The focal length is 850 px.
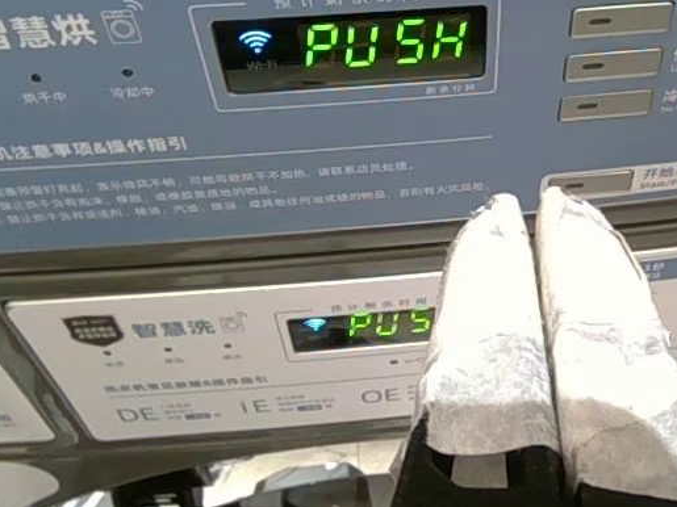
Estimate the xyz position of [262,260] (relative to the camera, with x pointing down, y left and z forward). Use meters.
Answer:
(0.002, 0.025, 0.299)

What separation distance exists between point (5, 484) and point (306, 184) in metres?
0.263

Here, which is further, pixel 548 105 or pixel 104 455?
pixel 104 455

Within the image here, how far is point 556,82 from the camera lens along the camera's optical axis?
236 millimetres

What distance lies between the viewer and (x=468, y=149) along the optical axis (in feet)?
0.838

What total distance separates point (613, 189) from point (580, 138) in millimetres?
30

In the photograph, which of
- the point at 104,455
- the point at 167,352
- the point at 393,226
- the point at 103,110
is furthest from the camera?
the point at 104,455

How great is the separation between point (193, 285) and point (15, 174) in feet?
0.237

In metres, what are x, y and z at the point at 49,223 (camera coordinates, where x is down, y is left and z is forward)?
(-0.009, 0.087, 0.280)

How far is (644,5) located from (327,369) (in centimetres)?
19.7

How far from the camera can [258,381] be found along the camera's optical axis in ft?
1.187

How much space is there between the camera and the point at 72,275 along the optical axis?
0.991 feet

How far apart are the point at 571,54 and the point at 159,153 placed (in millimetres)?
119

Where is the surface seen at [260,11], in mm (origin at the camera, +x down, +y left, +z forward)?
(-59, 18, 216)

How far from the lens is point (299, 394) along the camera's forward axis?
1.218ft

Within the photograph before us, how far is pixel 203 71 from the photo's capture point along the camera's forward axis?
231mm

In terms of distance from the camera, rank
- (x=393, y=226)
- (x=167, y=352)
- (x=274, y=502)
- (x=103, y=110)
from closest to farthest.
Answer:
(x=103, y=110), (x=393, y=226), (x=167, y=352), (x=274, y=502)

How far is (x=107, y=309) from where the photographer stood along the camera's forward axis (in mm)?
319

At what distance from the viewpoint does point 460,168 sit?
0.860 feet

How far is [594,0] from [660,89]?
0.041 meters

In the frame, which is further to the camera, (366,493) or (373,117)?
(366,493)

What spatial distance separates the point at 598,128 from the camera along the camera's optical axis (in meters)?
0.251

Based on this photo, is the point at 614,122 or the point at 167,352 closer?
the point at 614,122
